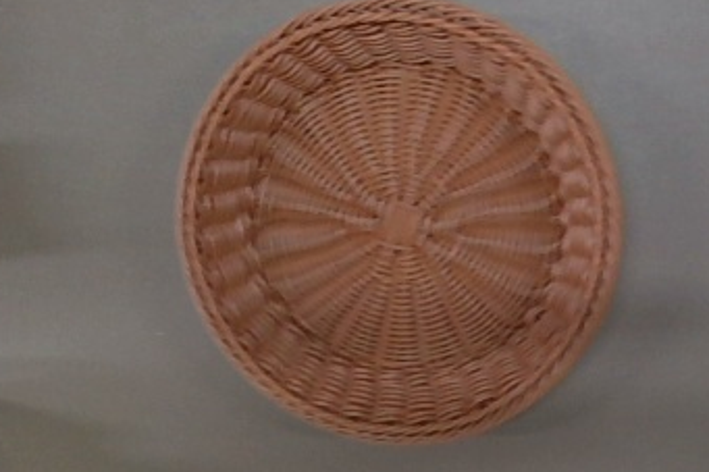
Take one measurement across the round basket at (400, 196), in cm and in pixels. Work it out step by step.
Real span ~ 28.9 cm
Opposite edges: (179, 219), (618, 219)
Span in the image = 618 - 179 = 439 px
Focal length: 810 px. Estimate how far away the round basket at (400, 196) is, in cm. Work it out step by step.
Depth = focal length * real span / span in the image = 810 * 28.9 / 439 = 53.3 cm
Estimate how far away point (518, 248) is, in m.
0.563
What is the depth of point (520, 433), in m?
0.612
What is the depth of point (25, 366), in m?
0.631
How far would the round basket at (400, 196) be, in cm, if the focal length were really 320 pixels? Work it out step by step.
Depth = focal length * real span / span in the image = 320 * 28.9 / 439 = 21.1 cm
